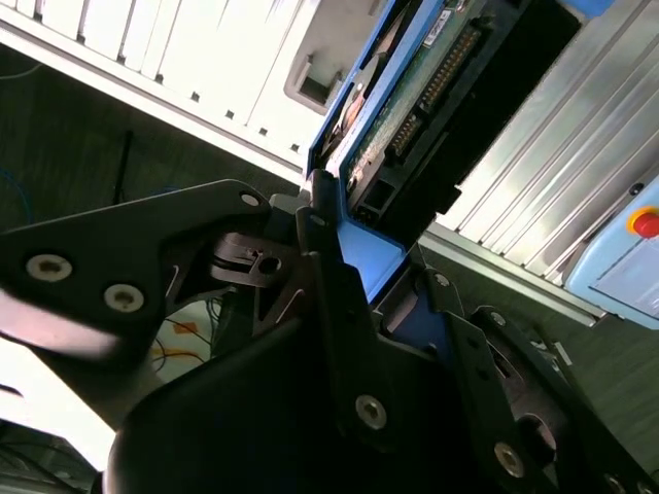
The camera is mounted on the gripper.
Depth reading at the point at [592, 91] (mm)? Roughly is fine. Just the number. 444
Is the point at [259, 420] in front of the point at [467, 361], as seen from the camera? Yep
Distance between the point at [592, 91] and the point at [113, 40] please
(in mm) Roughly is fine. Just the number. 510
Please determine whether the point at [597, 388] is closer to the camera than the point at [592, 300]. Nope
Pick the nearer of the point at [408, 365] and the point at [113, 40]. point at [408, 365]
